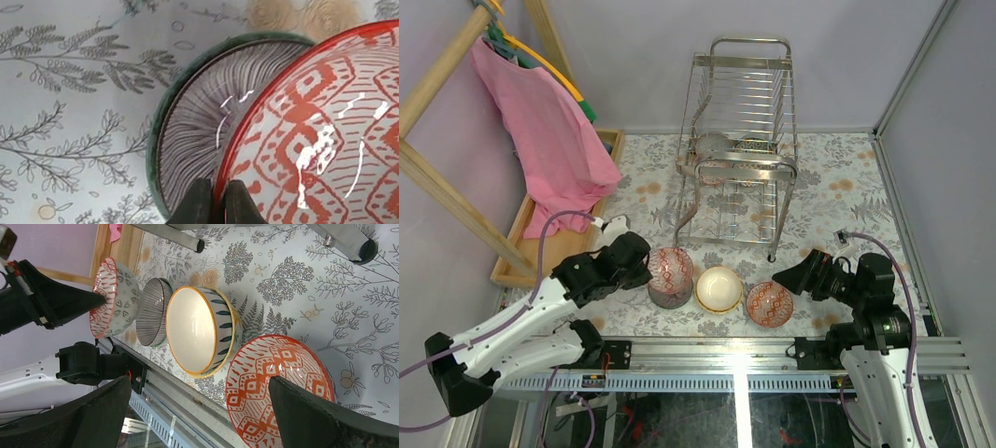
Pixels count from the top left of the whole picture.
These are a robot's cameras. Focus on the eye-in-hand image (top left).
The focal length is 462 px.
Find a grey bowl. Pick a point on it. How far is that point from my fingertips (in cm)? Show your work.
Where the fingertips would meet: at (217, 191), depth ≈ 14.9 cm
Grey bowl: at (203, 121), depth ≈ 21.8 cm
Ahead = object depth - fingertip depth = 21.8 - 14.9 = 6.9 cm
Right of the fingertips ≈ -0.9 cm
Down from the fingertips ≈ -2.4 cm
Distance = √(ahead² + right² + down²) = √(6.9² + (-0.9)² + (-2.4)²) = 7.4 cm
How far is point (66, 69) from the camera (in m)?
0.24
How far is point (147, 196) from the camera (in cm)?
27.8
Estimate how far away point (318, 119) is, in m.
0.17
